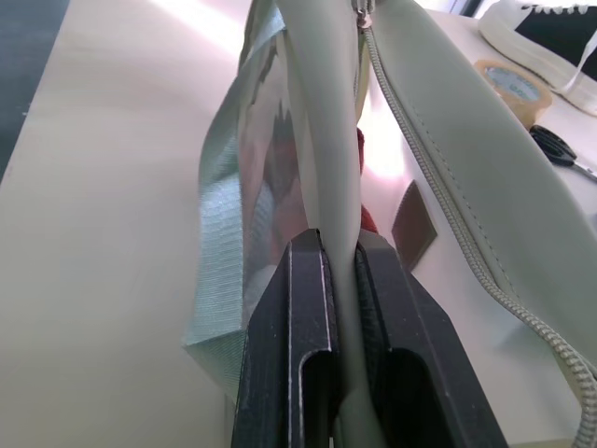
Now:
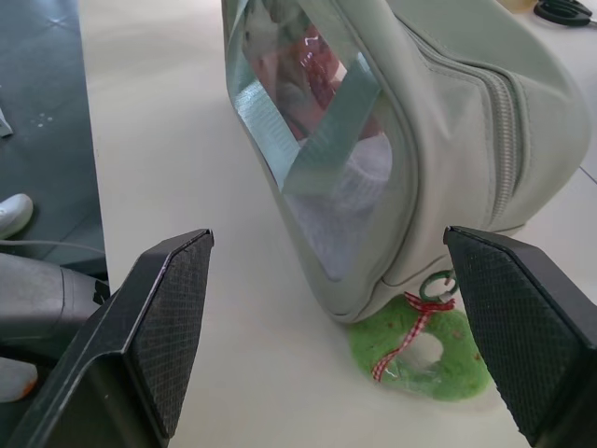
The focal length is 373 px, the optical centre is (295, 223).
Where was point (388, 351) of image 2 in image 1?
out of view
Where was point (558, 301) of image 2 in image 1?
on the gripper
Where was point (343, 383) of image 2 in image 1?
out of view
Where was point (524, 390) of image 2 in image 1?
on the gripper
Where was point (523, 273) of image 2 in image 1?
on the gripper
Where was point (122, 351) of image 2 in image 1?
on the gripper
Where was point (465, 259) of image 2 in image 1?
on the gripper
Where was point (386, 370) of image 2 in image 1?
out of view
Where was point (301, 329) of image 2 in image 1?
out of view
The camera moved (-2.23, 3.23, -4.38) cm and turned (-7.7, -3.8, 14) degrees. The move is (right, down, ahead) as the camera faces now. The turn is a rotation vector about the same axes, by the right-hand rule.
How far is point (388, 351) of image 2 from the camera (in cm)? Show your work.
Same point in image 1: out of view, so can't triangulate
Depth by eye ≈ 20.5 cm
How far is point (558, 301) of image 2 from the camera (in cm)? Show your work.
Same point in image 1: it moves with the camera, so can't triangulate
Depth by eye ≈ 6.2 cm
